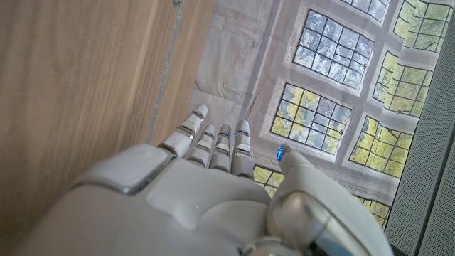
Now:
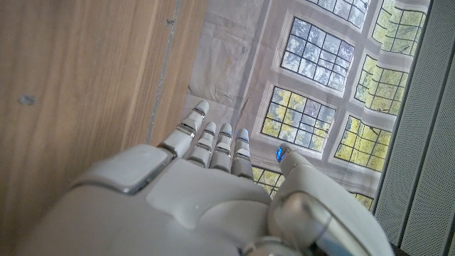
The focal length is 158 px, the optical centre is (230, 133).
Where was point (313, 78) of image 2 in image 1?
[327, 75]
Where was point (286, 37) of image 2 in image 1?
[300, 30]
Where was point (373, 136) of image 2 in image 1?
[392, 140]
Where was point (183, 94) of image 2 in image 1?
[189, 89]
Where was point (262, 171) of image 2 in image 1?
[271, 172]
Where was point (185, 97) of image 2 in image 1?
[192, 92]
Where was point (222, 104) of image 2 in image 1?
[229, 100]
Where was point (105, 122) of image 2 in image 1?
[98, 107]
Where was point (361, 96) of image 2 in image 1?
[380, 95]
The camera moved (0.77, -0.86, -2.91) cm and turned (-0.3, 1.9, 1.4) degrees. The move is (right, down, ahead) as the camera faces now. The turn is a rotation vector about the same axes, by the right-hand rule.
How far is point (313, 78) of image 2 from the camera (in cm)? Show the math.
In image 1: (327, 75)
Lens distortion: small
With the camera's turn undone = (327, 75) rotated by (0.3, -1.9, -1.4) degrees = (319, 73)
Parallax in x = 319 − 313 = 6 px, too small to triangulate
Depth ≈ 58.5 cm
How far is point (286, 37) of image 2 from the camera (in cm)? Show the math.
In image 1: (300, 30)
Lens distortion: small, but non-square pixels can throw off triangulation
Depth ≈ 55.8 cm
